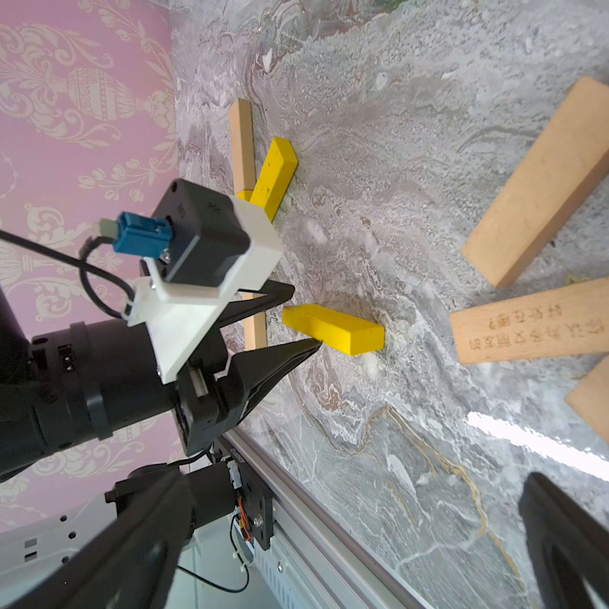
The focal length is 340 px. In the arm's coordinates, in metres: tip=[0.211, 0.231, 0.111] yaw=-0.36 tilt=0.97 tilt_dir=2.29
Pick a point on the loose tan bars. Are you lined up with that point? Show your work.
Loose tan bars: at (548, 180)
Going straight down, the gripper lands at: (527, 408)
Gap right in the picture ≈ 0.013 m
Gap up in the picture ≈ 0.091 m
Picture right, in the arm's axes = (cos(yaw), sin(yaw)) = (cos(-0.36), sin(-0.36)) = (0.936, -0.352)
Picture up, in the arm's axes = (-sin(yaw), cos(yaw)) = (0.352, 0.936)
Move = gap right · picture right + gap up · picture up = 0.013 · (0.936, -0.352) + 0.091 · (0.352, 0.936) = (0.044, 0.081) m
Target = tip + move = (0.211, 0.231) + (0.044, 0.081) = (0.255, 0.312) m
Distance to move = √(0.044² + 0.081²) = 0.092 m
Lined up (within 0.02 m)? 0.092 ≥ 0.02, so no
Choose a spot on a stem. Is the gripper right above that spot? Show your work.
Stem: at (241, 140)
Going straight down, the gripper lands at: (527, 408)
Gap right in the picture ≈ -0.293 m
Gap up in the picture ≈ 0.189 m
Picture right, in the arm's axes = (cos(yaw), sin(yaw)) = (cos(-0.36), sin(-0.36)) = (0.936, -0.352)
Picture up, in the arm's axes = (-sin(yaw), cos(yaw)) = (0.352, 0.936)
Move = gap right · picture right + gap up · picture up = -0.293 · (0.936, -0.352) + 0.189 · (0.352, 0.936) = (-0.208, 0.280) m
Target = tip + move = (0.211, 0.231) + (-0.208, 0.280) = (0.003, 0.511) m
Distance to move = √((-0.208)² + 0.280²) = 0.349 m
Lined up (within 0.02 m)? 0.349 ≥ 0.02, so no
